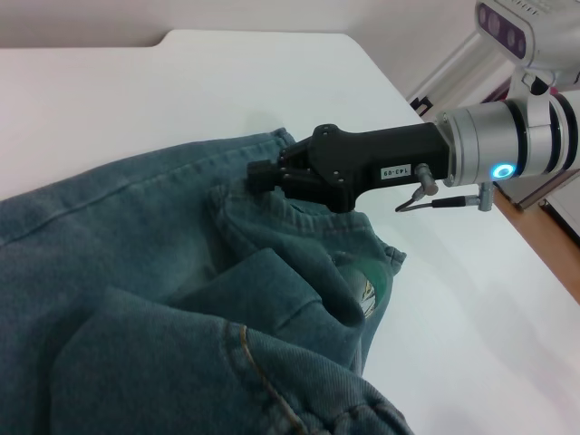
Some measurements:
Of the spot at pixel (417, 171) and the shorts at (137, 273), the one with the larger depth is the spot at pixel (417, 171).
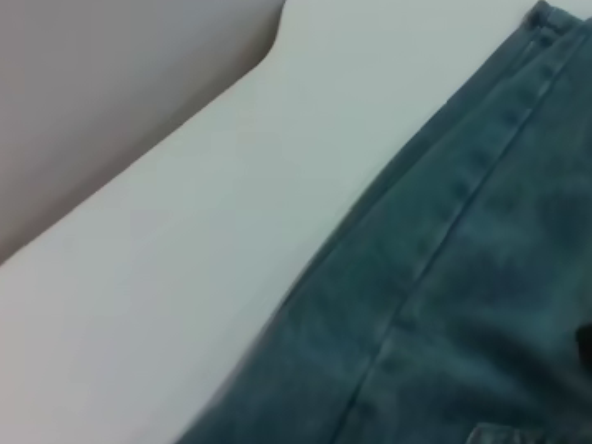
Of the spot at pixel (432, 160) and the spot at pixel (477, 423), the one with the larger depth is the spot at pixel (432, 160).
